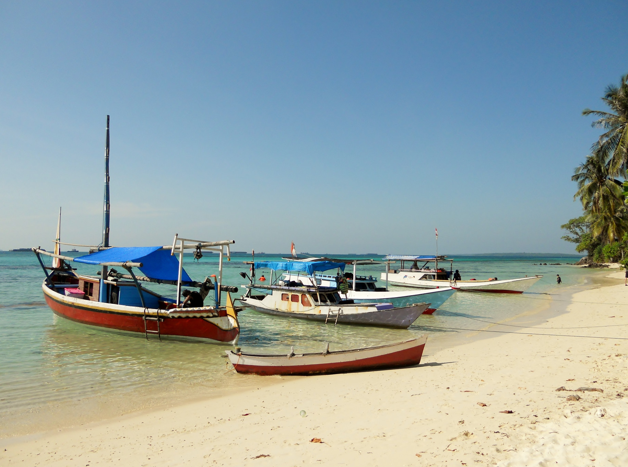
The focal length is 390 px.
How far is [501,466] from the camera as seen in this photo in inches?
163

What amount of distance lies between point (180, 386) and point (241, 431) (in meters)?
3.86

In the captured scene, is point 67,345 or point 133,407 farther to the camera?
point 67,345

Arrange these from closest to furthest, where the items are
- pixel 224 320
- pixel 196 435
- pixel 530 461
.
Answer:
1. pixel 530 461
2. pixel 196 435
3. pixel 224 320

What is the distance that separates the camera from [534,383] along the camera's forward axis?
301 inches

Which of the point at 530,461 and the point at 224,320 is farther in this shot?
the point at 224,320

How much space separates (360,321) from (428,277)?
70.7 feet

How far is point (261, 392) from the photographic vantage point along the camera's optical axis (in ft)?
28.6

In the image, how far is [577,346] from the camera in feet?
38.4

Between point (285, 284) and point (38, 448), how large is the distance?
15339 mm

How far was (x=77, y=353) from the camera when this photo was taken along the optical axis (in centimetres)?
1274

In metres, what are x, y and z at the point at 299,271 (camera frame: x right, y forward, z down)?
(-0.75, 20.37, 2.04)

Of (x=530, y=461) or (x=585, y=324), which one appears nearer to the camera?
(x=530, y=461)

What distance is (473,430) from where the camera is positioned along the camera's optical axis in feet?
17.4

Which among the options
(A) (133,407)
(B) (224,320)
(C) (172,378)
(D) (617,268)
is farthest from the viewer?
(D) (617,268)

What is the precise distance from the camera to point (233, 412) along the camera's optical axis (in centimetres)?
748

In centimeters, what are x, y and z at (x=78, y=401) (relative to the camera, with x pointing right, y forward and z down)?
(-517, 846, 371)

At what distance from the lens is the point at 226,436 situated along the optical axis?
20.3 ft

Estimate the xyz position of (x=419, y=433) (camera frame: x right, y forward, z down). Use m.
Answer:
(1.50, 5.42, 2.84)

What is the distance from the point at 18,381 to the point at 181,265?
5349mm

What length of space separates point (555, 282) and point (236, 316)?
43.4 m

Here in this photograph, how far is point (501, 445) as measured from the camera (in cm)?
468

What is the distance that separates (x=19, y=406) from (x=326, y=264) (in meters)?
14.3
